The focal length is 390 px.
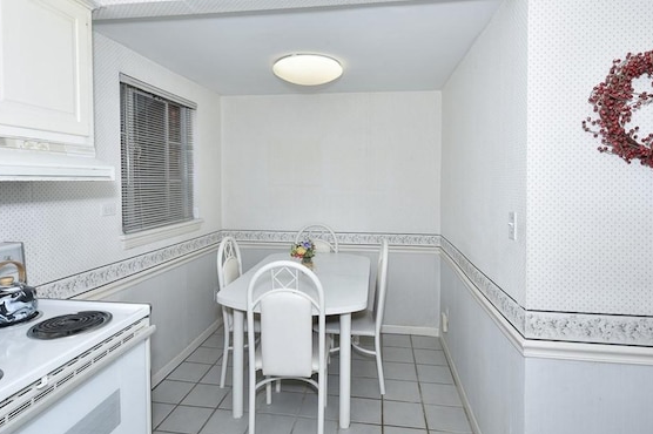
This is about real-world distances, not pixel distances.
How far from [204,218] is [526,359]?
2805 mm

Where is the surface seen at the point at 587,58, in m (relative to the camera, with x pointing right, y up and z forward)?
(0.96, 0.59, 1.44)

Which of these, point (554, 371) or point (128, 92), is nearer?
point (554, 371)

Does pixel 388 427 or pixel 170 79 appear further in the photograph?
pixel 170 79

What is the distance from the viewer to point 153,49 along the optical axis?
249cm

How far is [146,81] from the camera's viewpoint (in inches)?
105

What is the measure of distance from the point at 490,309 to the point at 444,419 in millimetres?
875

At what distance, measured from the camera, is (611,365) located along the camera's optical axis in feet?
4.83

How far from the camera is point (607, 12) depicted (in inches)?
56.1

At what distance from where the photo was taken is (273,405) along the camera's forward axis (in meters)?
2.45

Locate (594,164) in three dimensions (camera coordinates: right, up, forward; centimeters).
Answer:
(99, 19, 145)

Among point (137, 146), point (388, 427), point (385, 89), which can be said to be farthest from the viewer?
point (385, 89)

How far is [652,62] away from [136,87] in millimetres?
2765

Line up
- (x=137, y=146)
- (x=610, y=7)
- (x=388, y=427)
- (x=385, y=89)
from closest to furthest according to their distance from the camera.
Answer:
1. (x=610, y=7)
2. (x=388, y=427)
3. (x=137, y=146)
4. (x=385, y=89)

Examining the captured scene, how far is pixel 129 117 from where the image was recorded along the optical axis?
259 centimetres

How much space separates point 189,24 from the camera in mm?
2076

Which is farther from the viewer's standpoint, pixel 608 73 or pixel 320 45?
pixel 320 45

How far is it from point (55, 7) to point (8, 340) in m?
1.23

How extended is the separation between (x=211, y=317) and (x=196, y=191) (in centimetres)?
118

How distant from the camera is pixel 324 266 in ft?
9.74

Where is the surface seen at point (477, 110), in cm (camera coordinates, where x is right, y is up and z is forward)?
(87, 62, 226)

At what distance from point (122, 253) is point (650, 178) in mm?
2659

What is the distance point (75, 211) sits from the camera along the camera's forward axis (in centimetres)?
204
